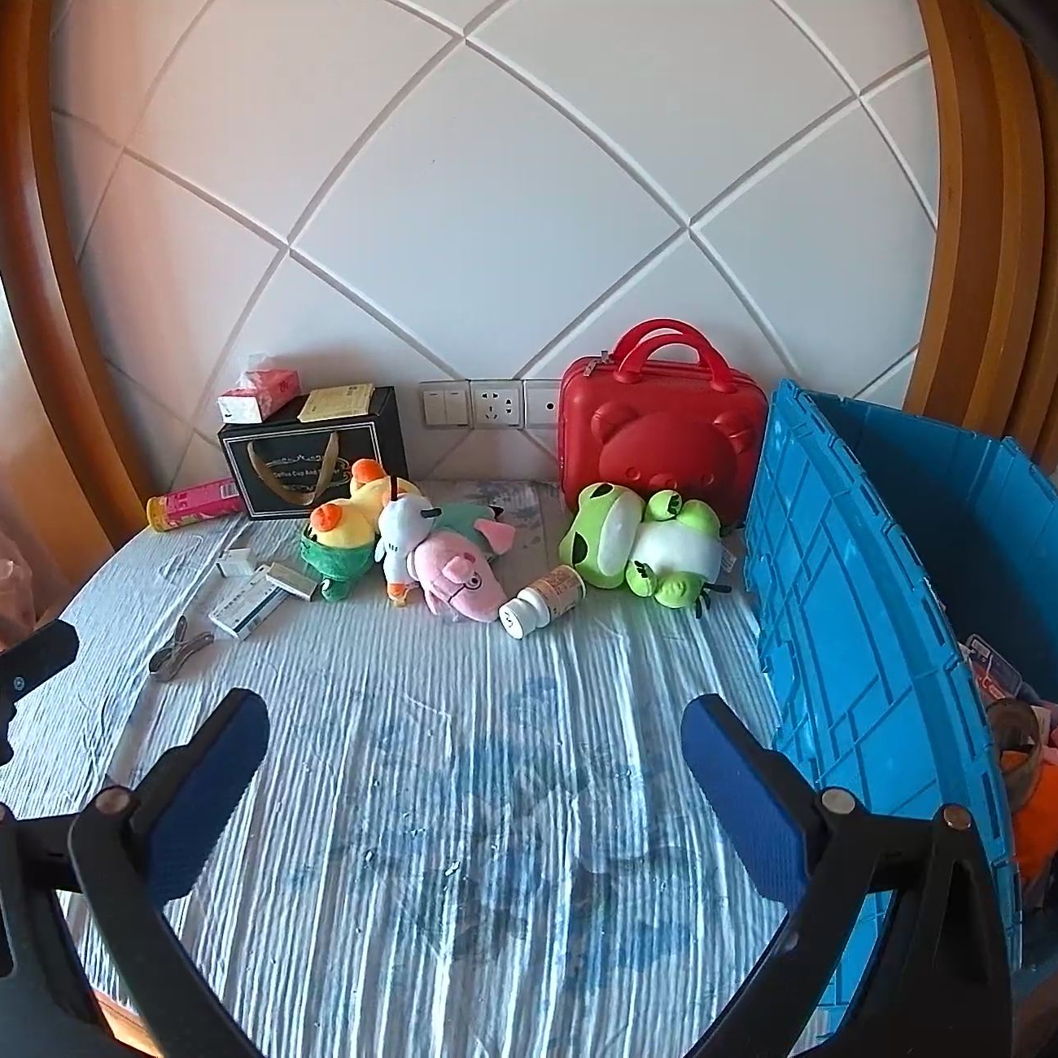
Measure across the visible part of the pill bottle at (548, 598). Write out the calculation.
True size ~ 11.2 cm
Opposite edges: (503, 627), (580, 578)
Apparent size = sqrt((580 - 503)**2 + (627 - 578)**2) = 91 px
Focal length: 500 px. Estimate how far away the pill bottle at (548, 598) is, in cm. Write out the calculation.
Distance from the camera = focal length * true size / apparent size = 500 * 11.2 / 91 = 61.5 cm
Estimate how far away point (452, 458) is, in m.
0.859
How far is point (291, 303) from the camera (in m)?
0.699
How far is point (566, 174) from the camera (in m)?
0.532
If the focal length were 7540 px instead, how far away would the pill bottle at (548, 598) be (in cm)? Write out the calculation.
Distance from the camera = focal length * true size / apparent size = 7540 * 11.2 / 91 = 928.0 cm
